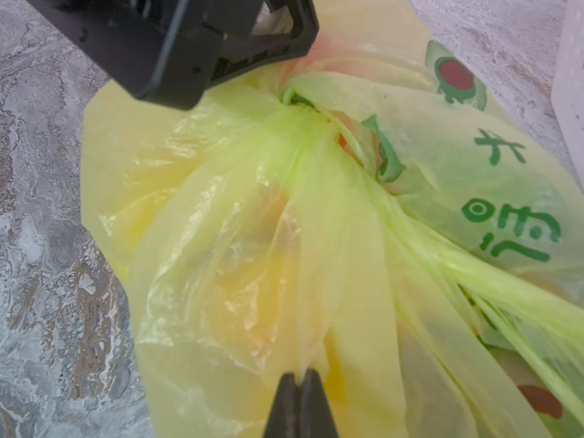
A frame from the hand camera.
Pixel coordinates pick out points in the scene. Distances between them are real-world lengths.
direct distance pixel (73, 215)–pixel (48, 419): 12 cm
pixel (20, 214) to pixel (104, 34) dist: 25 cm
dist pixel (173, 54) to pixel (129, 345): 19 cm
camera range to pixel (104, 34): 8 cm
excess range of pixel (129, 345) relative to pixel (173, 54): 15 cm
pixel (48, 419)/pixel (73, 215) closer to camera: pixel (48, 419)
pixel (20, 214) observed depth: 27 cm
